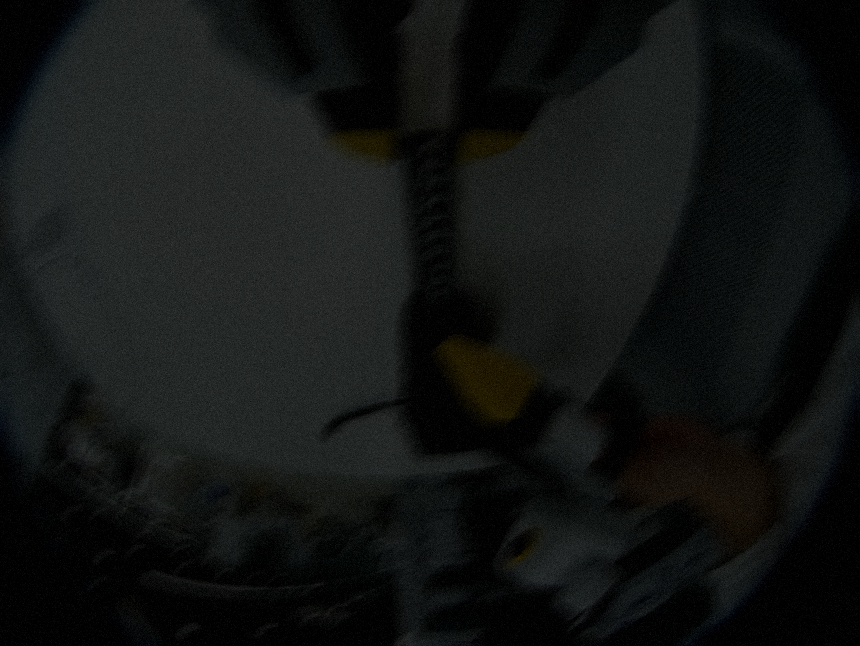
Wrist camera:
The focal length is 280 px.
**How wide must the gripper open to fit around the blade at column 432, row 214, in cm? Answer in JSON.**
{"value_cm": 2.0}

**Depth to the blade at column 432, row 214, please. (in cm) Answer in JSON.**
{"value_cm": 12.5}

